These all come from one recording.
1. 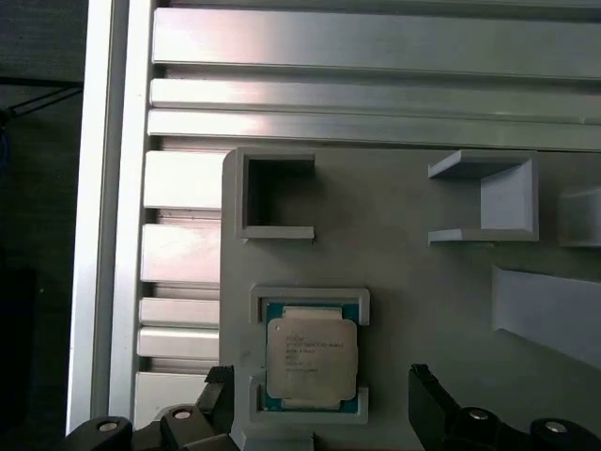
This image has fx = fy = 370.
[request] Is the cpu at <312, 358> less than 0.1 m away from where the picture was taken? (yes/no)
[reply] no
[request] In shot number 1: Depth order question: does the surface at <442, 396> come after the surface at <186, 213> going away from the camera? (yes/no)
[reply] no
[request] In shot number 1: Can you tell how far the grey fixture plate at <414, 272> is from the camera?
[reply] approx. 0.192 m
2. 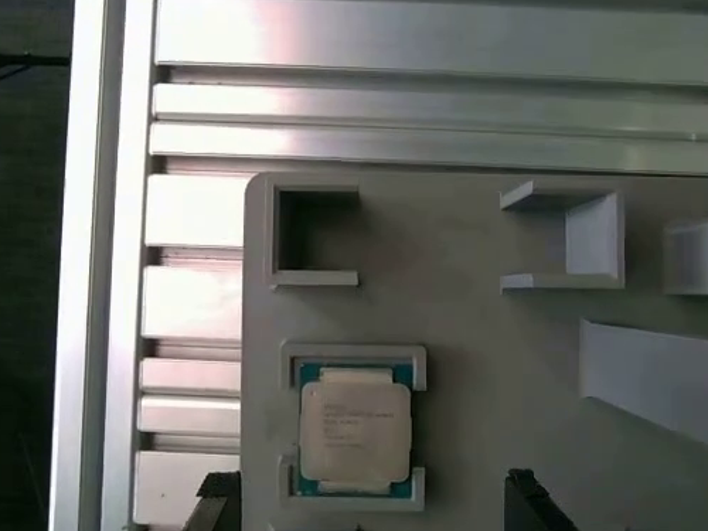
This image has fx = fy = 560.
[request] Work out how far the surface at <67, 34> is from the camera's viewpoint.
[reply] approx. 1.109 m
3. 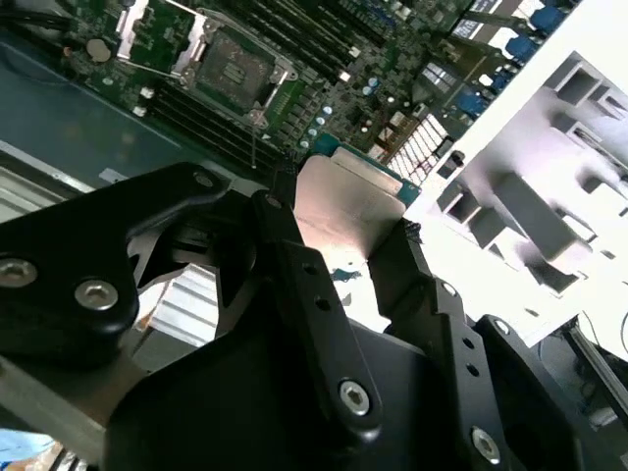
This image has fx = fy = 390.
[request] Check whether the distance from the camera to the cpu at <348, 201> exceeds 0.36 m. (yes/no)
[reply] no
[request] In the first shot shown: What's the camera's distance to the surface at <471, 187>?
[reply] approx. 0.193 m
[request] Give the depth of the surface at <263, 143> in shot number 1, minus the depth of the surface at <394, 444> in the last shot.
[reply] 0.139 m
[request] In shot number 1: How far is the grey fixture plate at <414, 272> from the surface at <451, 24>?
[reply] approx. 0.137 m
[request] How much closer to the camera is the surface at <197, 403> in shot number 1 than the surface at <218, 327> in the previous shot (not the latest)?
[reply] 0.131 m
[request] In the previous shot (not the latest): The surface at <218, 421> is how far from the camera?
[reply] approx. 0.240 m
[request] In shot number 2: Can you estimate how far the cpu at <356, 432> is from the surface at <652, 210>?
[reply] approx. 0.155 m
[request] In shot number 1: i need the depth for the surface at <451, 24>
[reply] approx. 0.203 m
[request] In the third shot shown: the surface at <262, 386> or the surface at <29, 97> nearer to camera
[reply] the surface at <262, 386>
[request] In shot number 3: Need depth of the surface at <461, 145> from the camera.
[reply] approx. 0.242 m
